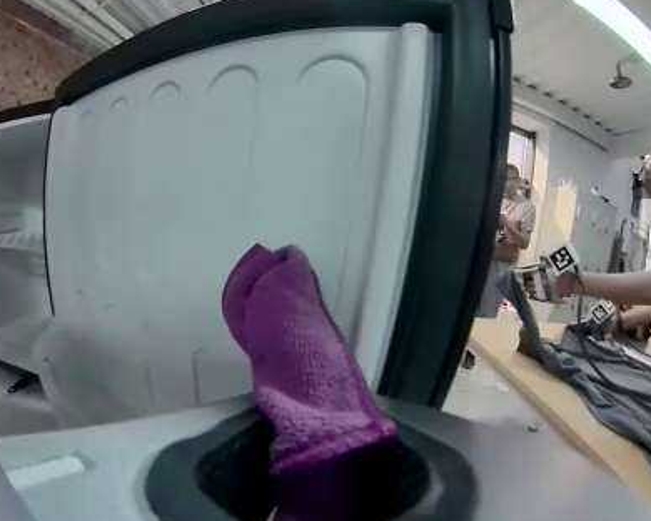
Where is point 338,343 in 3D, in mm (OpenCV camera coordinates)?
(5, 31, 92)

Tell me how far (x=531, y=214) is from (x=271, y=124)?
3372 mm

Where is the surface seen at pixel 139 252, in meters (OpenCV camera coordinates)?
(-0.127, -0.006, 0.149)

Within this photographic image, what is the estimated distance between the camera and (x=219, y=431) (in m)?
0.064

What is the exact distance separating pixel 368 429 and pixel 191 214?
0.134 metres

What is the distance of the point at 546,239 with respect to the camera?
223.8 centimetres

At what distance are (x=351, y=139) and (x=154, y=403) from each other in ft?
0.800

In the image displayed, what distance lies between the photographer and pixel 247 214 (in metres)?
0.123

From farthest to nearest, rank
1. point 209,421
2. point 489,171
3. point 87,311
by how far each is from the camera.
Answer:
point 87,311, point 489,171, point 209,421

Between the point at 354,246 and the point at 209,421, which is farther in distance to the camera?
the point at 354,246

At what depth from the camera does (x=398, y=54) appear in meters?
0.090

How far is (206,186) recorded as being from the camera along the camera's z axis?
12.6 cm

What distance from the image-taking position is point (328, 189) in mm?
113

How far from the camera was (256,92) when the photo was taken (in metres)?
0.111

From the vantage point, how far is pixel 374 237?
10.5 cm

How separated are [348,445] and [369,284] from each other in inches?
2.47

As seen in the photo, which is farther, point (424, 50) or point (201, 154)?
point (201, 154)

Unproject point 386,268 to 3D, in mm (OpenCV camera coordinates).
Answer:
(25, 3, 103)

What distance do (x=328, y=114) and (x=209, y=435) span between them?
0.132m

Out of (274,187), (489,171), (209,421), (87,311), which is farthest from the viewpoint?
(87,311)

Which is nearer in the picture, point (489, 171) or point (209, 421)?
point (209, 421)

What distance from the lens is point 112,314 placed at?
16.8 cm

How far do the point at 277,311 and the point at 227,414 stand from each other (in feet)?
0.138
